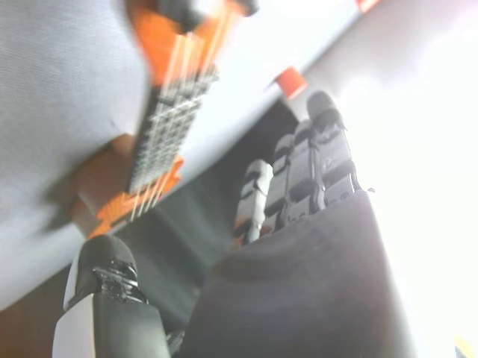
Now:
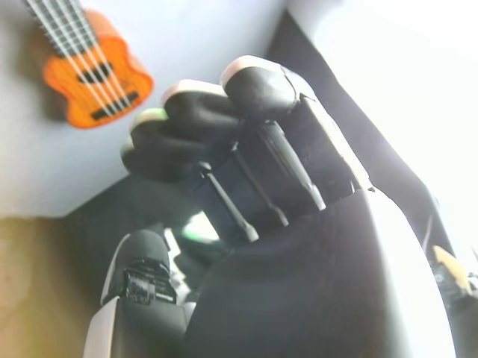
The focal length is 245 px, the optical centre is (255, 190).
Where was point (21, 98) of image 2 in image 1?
[34, 220]
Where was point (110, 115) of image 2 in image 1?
[130, 219]
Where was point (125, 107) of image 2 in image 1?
[146, 208]
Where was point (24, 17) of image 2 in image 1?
[87, 150]
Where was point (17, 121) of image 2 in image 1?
[15, 242]
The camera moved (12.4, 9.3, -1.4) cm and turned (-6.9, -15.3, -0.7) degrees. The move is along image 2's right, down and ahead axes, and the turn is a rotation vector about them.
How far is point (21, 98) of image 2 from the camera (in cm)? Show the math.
Same point in image 1: (34, 220)
Lens distortion: too large to triangulate
Depth ≈ 24.9 cm
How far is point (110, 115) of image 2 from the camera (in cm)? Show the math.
Same point in image 1: (130, 219)
Lens distortion: small
Without the rotation = (130, 219) rotated by (6.9, 15.3, 0.7) degrees = (205, 187)
Shift in x = 205 − 110 = 95 px
Pixels from centre = 205 − 255 = -50 px
Depth = (focal length × move right − pixels from centre × move ahead) / shift = (245 × 12.4 − (-50) × (-1.4)) / 95 = (3038 − 70) / 95 = 2968 / 95 = 31.2 cm
